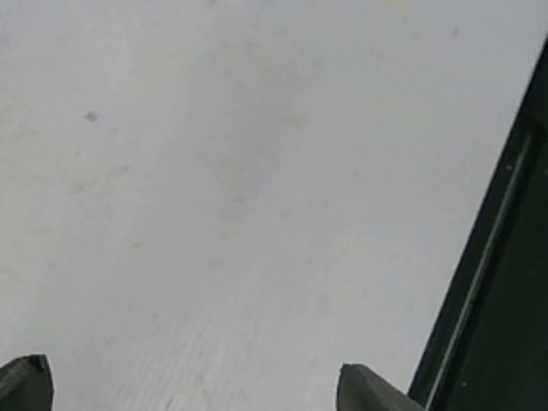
Along the camera's viewing axis, the spot at pixel (x=543, y=385) is 44.1 cm out.
How much farther the spot at pixel (x=484, y=310) is than the spot at pixel (x=147, y=349) from the camera: 7.2 cm.
The distance of the spot at pixel (x=78, y=12) from the spot at pixel (x=484, y=310) is about 27.9 cm.
From the viewpoint of this photo, the spot at pixel (x=161, y=76) is 39.2 cm away.
